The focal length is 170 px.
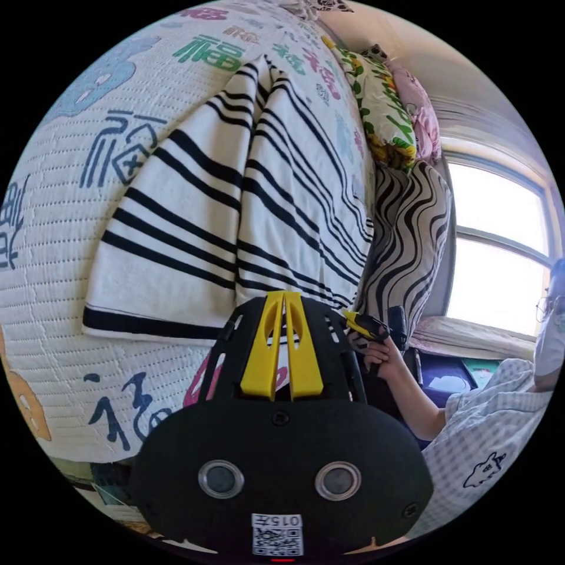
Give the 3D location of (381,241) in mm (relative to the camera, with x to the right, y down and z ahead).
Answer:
(496, -247, 756)

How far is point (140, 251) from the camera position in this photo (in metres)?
0.087

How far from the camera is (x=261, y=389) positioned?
0.061 meters

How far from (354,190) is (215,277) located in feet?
1.531

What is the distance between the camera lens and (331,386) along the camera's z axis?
0.061 meters

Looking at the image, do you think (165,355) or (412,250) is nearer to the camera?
(165,355)

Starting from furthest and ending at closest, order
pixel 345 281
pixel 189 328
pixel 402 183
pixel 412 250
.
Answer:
pixel 402 183
pixel 412 250
pixel 345 281
pixel 189 328

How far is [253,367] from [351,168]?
20.88 inches

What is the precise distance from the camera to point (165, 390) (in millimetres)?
115

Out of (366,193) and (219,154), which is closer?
(219,154)

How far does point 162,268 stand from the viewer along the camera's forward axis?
105mm

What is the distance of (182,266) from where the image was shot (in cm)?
11.9

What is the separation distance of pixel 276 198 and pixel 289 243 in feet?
0.183

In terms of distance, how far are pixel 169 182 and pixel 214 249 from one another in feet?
0.227

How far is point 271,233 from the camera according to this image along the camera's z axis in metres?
0.168

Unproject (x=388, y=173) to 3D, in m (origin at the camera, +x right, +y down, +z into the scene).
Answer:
(0.578, -0.643, 0.685)

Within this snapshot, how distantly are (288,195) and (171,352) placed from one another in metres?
0.201

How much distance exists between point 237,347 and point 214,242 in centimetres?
9.8

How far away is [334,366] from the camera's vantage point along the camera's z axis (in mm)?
69

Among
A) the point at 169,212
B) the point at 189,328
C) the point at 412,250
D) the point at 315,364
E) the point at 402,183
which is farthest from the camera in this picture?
the point at 402,183

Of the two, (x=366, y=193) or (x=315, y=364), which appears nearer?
(x=315, y=364)

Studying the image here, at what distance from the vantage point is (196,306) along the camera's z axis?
13.5 centimetres

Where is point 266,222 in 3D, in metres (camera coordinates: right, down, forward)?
(-0.020, -0.066, 0.158)
